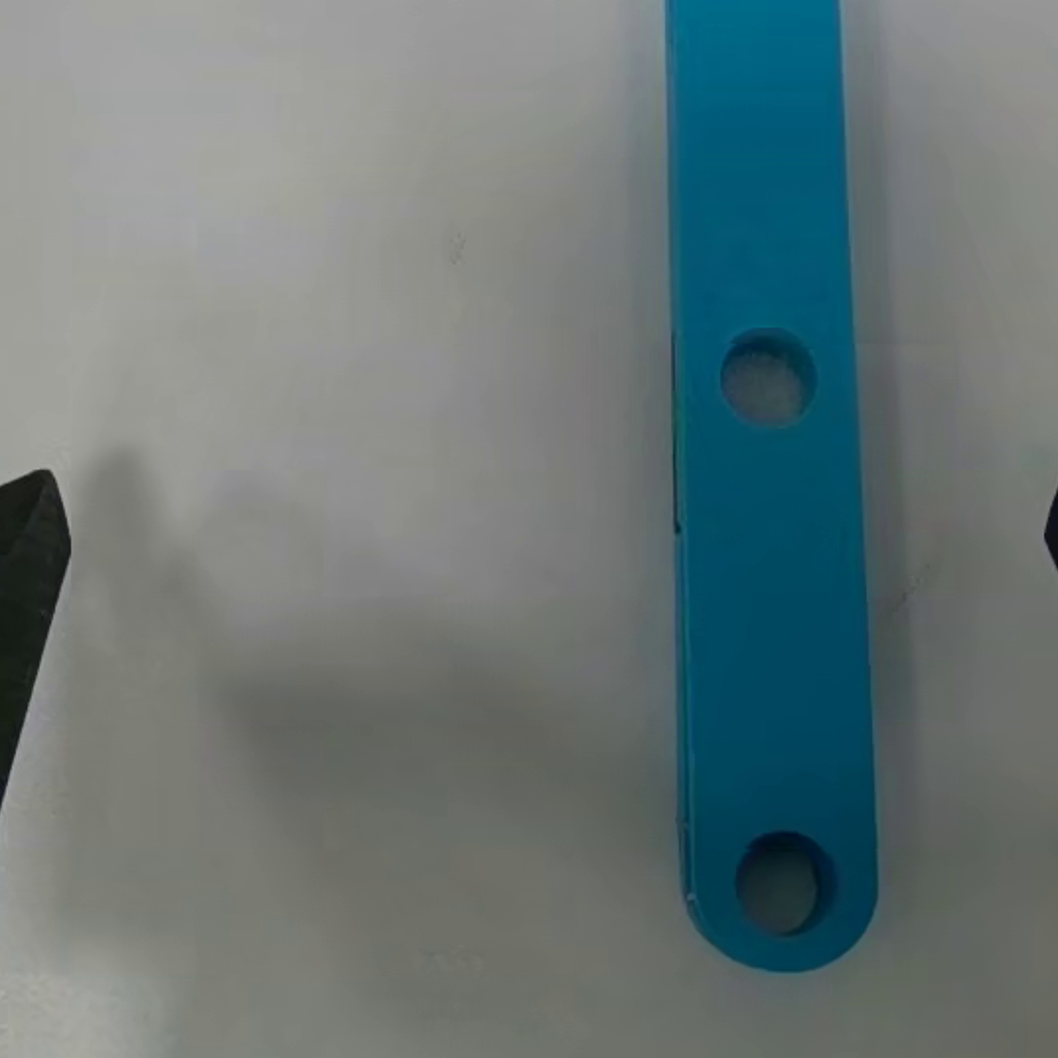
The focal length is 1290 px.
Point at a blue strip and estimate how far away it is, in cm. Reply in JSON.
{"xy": [760, 239], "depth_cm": 13.3}
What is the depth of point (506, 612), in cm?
13.6
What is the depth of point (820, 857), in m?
0.13
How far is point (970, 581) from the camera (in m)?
0.14
